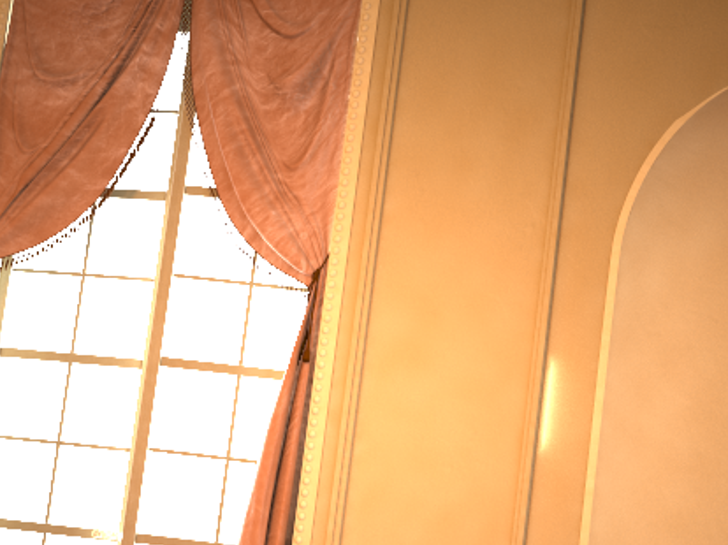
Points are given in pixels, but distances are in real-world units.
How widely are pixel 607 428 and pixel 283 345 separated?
1.34m

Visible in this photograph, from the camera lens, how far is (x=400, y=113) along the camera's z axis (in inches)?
207

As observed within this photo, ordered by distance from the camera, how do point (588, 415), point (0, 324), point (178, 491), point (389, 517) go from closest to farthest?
point (588, 415), point (389, 517), point (178, 491), point (0, 324)

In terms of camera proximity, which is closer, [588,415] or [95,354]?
[588,415]

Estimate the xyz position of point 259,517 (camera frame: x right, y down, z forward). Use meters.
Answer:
(-0.34, 0.79, 4.99)

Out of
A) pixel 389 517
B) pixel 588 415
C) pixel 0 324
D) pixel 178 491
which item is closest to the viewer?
pixel 588 415

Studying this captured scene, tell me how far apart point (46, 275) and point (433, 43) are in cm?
166

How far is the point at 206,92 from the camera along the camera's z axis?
554cm

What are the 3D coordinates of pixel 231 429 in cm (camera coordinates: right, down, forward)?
(-46, 55, 537)

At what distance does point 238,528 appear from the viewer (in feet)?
17.4

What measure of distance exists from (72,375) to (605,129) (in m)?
2.11

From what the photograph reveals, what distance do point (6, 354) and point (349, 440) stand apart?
1443 millimetres

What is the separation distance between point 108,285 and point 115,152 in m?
0.49

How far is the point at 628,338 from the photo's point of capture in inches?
183

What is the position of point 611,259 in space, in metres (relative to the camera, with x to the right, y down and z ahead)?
(0.73, -0.04, 4.68)

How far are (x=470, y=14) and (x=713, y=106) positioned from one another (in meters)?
0.98

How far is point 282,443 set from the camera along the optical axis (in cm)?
517

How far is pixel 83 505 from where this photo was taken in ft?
18.0

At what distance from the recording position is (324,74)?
543 centimetres

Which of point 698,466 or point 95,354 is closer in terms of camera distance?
point 698,466

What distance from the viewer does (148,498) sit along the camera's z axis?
17.5 ft

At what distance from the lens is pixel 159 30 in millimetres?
5628

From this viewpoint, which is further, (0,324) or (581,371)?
(0,324)
